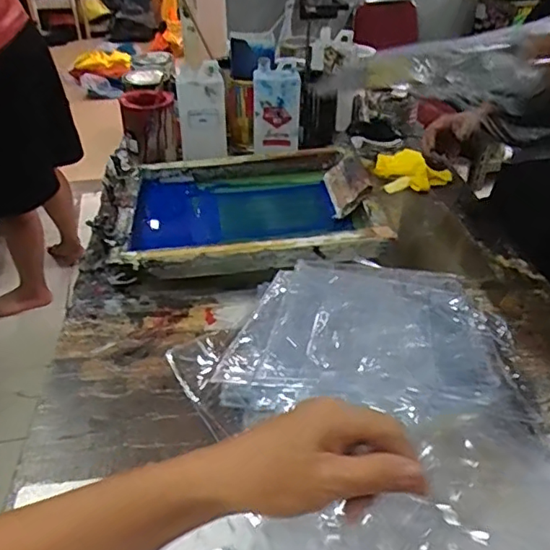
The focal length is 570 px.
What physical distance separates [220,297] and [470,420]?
425 mm

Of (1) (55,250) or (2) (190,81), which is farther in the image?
(1) (55,250)

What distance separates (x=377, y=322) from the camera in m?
0.73

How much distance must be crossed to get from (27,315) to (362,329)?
6.377ft

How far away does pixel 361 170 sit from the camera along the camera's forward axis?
1061 mm

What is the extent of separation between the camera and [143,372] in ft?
2.47

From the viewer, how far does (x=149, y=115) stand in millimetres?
1217

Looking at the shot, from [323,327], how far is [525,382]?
0.27 meters

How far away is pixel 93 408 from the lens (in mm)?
699

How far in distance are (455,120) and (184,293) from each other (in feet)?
1.95

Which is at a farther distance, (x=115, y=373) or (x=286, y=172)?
(x=286, y=172)

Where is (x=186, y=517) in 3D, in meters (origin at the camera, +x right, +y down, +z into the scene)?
(-0.050, 0.138, 0.321)

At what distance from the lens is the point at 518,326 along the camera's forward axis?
0.83 meters

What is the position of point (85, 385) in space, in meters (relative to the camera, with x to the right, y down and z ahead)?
(-0.245, 0.143, 0.732)

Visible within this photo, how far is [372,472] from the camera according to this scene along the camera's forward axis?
326mm

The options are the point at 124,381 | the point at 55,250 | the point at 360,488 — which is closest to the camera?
the point at 360,488

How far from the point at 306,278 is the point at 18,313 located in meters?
1.83

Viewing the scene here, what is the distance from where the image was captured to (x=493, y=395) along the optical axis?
63.4cm

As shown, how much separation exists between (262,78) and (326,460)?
102.7 centimetres

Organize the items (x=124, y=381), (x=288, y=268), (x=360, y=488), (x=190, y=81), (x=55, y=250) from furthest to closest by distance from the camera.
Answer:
1. (x=55, y=250)
2. (x=190, y=81)
3. (x=288, y=268)
4. (x=124, y=381)
5. (x=360, y=488)

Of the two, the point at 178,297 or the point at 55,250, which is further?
the point at 55,250

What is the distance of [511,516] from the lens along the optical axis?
0.55 meters

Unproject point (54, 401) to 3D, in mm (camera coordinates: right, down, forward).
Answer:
(-275, 158, 707)
